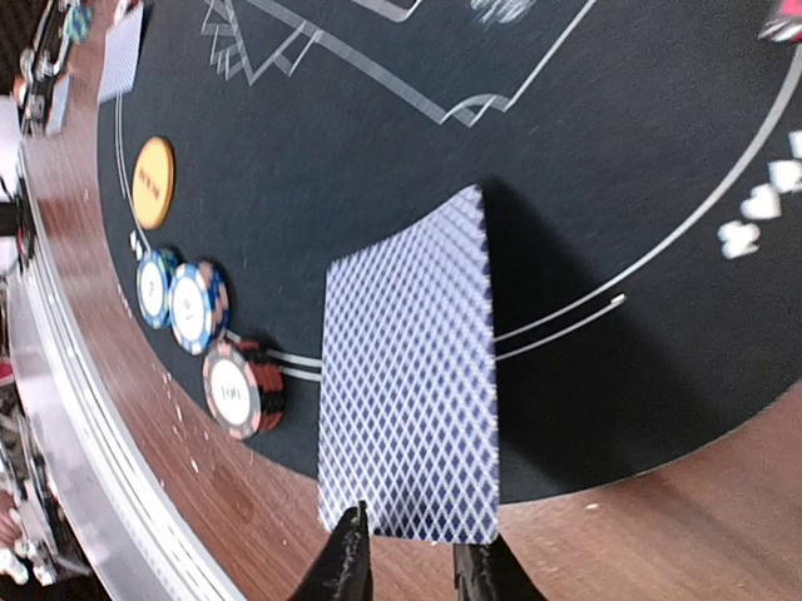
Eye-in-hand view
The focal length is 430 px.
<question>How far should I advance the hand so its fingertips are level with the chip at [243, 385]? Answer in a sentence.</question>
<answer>Projected onto the approach axis, the distance from the fingertips to the chip at [243, 385] comes to 6.6 centimetres.</answer>
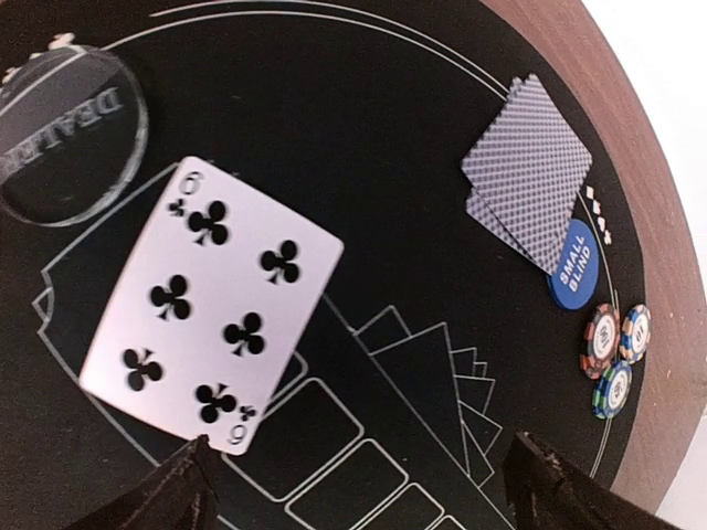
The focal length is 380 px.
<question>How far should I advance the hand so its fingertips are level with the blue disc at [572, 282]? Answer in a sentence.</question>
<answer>Projected onto the approach axis, the distance from the fingertips to the blue disc at [572, 282] comes to 9.6 centimetres.</answer>
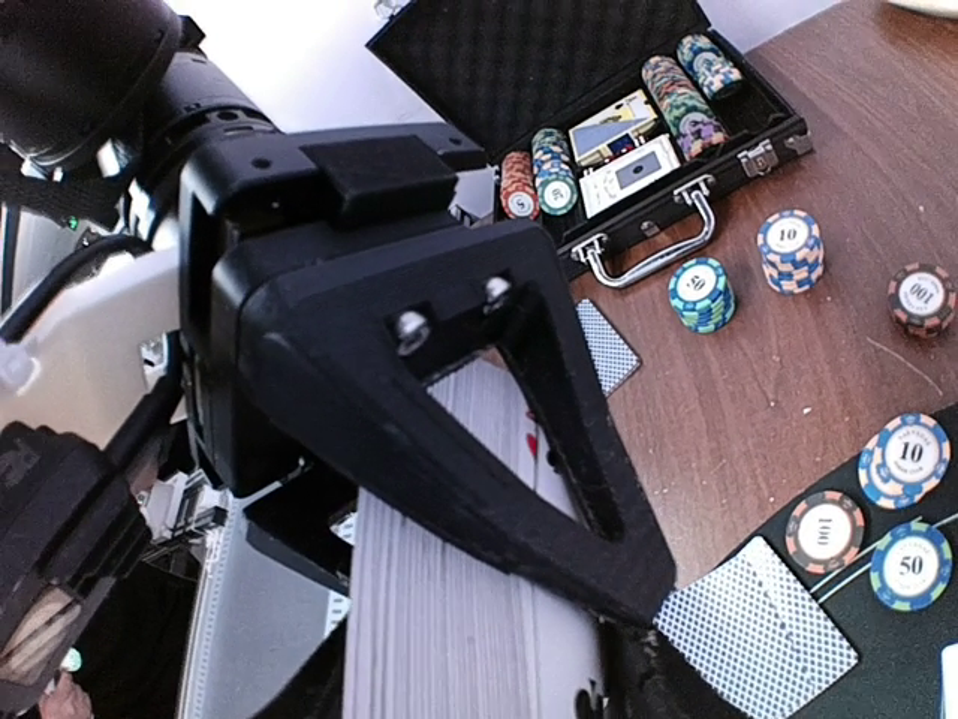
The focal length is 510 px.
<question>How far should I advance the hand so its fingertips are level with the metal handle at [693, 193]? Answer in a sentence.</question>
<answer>Projected onto the approach axis, the distance from the fingertips to the metal handle at [693, 193] comes to 29.2 centimetres.</answer>
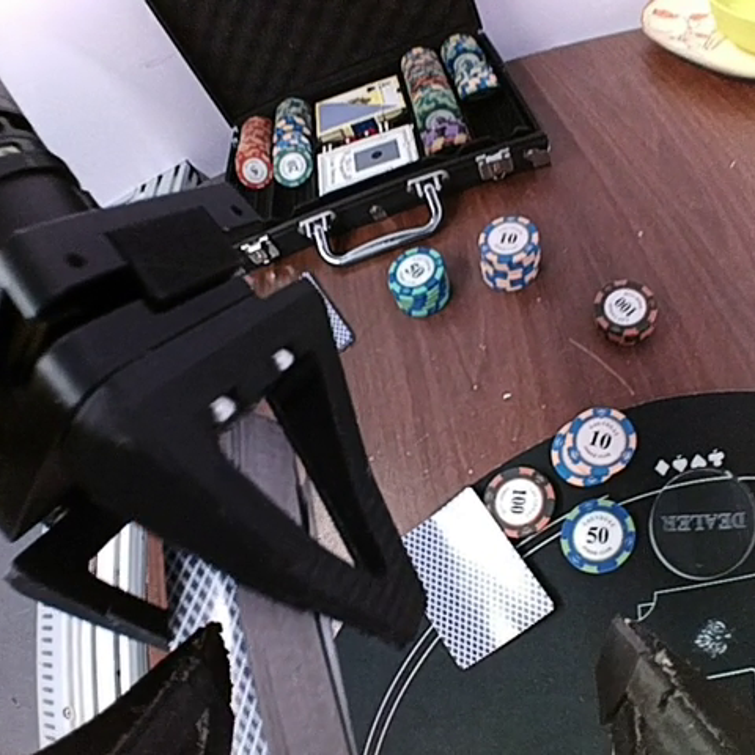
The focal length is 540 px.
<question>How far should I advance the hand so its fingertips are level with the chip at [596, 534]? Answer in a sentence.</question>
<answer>Projected onto the approach axis, the distance from the fingertips to the chip at [596, 534] comes to 14.4 centimetres.</answer>
